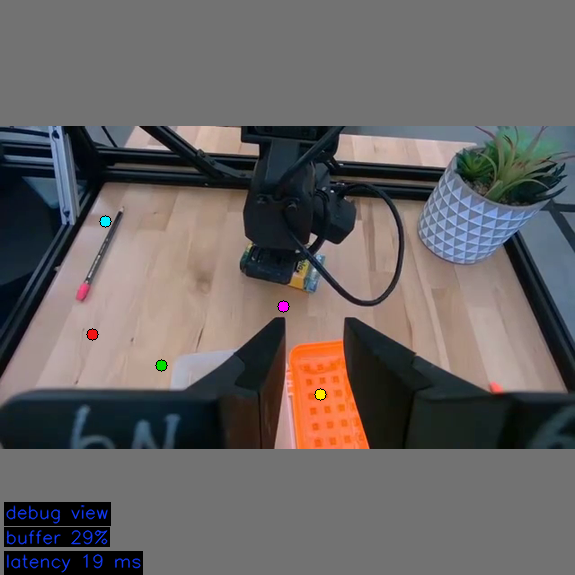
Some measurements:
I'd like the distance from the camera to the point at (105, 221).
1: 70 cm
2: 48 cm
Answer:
2
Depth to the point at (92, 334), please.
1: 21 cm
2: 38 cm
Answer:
2
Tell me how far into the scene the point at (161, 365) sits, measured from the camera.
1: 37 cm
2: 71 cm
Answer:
1
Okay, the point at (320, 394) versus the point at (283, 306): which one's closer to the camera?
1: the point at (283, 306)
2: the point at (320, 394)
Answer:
2
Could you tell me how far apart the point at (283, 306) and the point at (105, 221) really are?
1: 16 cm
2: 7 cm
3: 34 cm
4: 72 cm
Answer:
3
